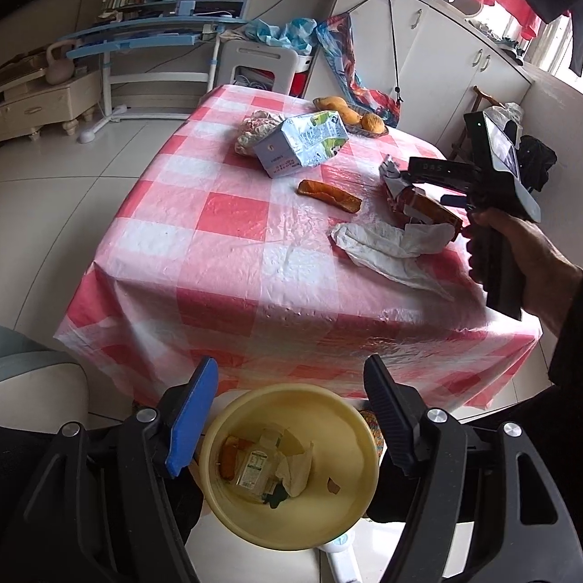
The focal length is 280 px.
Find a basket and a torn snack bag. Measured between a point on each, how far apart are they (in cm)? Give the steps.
Basket: at (352, 129), depth ~ 40.1 cm
Torn snack bag: at (330, 194), depth ~ 26.1 cm
Gap in the image plane ~ 18.6 cm
Depth gap = 40.1 - 26.1 = 14.0 cm
Distance = sqrt(gap in the image plane**2 + depth gap**2) = sqrt(18.6**2 + 14.0**2) = 23.3 cm
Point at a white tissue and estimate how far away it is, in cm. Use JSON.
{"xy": [380, 247], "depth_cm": 23.4}
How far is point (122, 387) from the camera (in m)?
0.321
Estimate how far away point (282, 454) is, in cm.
45.2
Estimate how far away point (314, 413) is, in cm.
37.6
